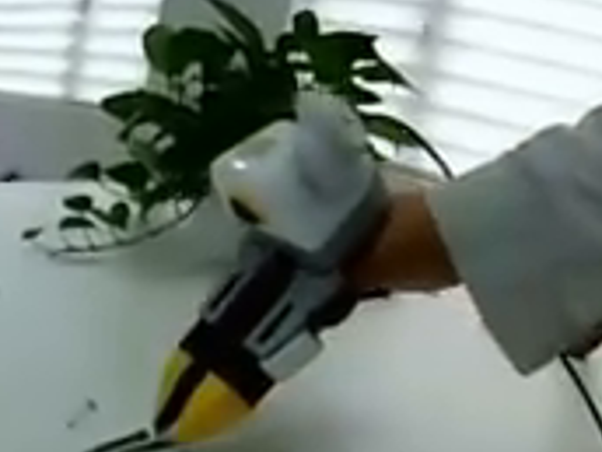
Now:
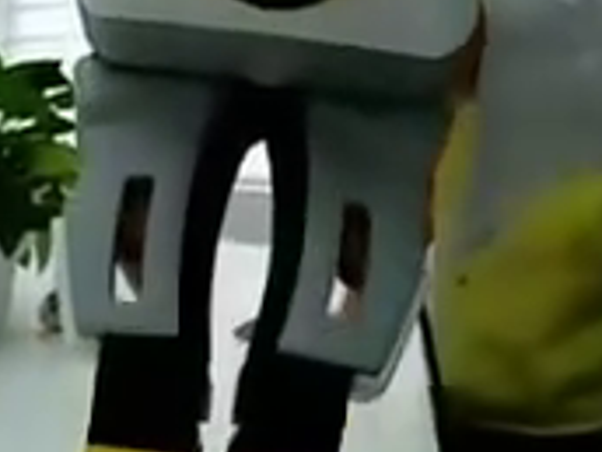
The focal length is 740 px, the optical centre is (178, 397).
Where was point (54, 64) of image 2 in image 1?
[368, 39]
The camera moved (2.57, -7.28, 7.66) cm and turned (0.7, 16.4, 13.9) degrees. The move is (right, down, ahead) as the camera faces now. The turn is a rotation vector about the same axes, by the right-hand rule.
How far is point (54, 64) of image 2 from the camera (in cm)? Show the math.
Same point in image 1: (368, 39)
Lens distortion: too large to triangulate
Depth ≈ 78.0 cm
